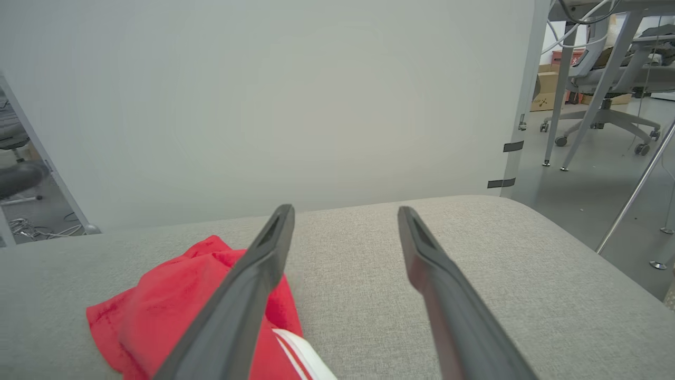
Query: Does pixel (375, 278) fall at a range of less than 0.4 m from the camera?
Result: yes
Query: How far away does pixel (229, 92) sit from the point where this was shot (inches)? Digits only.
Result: 21.7
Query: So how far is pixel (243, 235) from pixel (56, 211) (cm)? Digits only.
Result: 190.7
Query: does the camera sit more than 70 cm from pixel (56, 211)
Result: yes
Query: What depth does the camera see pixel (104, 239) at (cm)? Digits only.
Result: 42.8
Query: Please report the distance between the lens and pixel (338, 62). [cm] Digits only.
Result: 51.9
